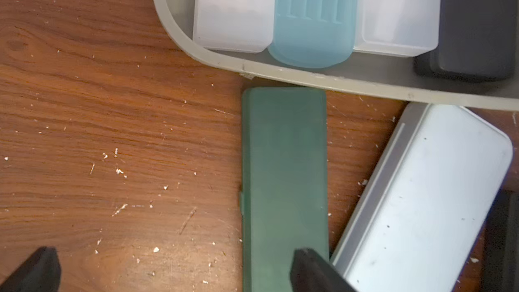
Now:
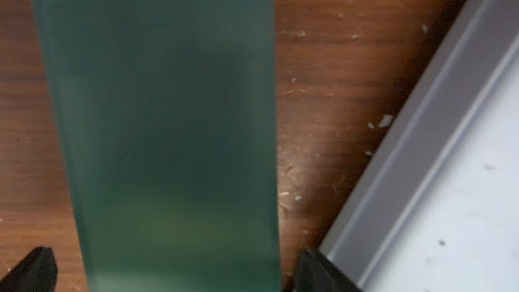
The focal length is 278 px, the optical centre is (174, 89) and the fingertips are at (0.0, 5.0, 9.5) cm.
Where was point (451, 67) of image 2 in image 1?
[386, 161]
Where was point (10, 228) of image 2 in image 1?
[197, 216]
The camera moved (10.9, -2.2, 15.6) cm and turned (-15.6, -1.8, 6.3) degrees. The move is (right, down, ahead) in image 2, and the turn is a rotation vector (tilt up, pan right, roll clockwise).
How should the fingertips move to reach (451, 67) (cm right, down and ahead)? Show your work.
Match in image 1: (386, 161)
Lens distortion: small
Without the rotation = (386, 161) rotated by (15.6, 1.8, -6.3) degrees = (398, 61)
Parallax in x = 398 - 451 = -53 px
Pixels from centre = 398 - 174 = 224 px
Depth = (focal length · move right - pixels from centre · move ahead) / parallax = (278 · 10.9 - 224 · 15.6) / (-53) = (3030.2 - 3494.4) / (-53) = -464.2 / (-53) = 8.8 cm
Right of the camera = (x - centre x) · depth / focal length = (451 - 174) · 8.8 / 278 = 8.8 cm
Down from the camera = (y - centre y) · depth / focal length = (67 - 89) · 8.8 / 278 = -0.7 cm
Offset = (right, down, depth) - fingertips = (8.8, -0.7, 8.8) - (0.0, 5.0, 9.5) = (8.8, -5.7, -0.7) cm
Would the fingertips close on that exact spot? no
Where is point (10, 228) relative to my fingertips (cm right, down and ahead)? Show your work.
Match in image 1: (197, 216)
Lens distortion: small
Without the rotation = (197, 216) rotated by (15.6, 1.8, -6.3) degrees = (213, 130)
Parallax in x = 213 - 10 = 203 px
Pixels from centre = 213 - 174 = 39 px
Depth = (focal length · move right - pixels from centre · move ahead) / parallax = (278 · 10.9 - 39 · 15.6) / 203 = (3030.2 - 608.4) / 203 = 2421.8 / 203 = 11.9 cm
Right of the camera ≈ -7.1 cm
Down from the camera ≈ 5.6 cm
Offset = (right, down, depth) - fingertips = (-7.1, 5.6, 11.9) - (0.0, 5.0, 9.5) = (-7.1, 0.6, 2.4) cm
Would the fingertips close on that exact spot? no
